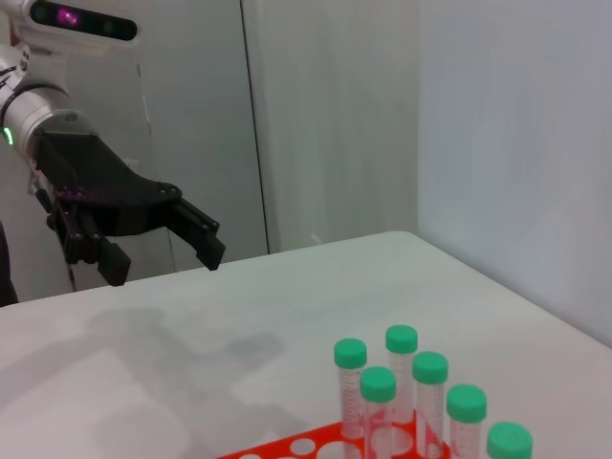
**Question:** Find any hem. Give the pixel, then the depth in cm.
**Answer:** I can't see the hem here.

**Question:** Do you have the tubes in sight? Write 1 for yes and 0 for no.
**Answer:** 1

